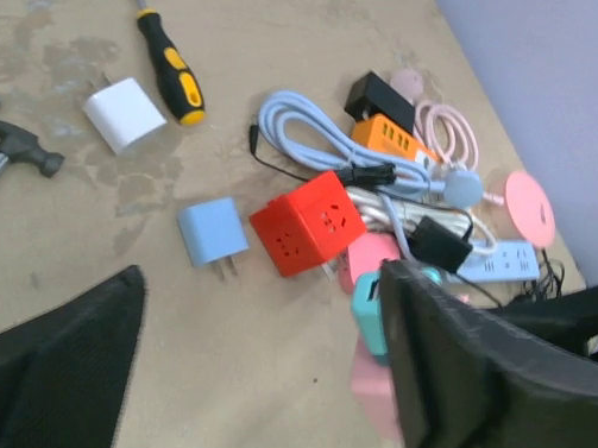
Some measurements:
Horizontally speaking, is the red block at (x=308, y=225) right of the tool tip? Yes.
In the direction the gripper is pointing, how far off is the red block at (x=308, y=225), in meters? 0.150 m.
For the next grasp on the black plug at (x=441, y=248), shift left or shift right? For the black plug at (x=441, y=248), it's right.
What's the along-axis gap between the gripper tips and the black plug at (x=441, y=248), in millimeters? Something like 189 mm.
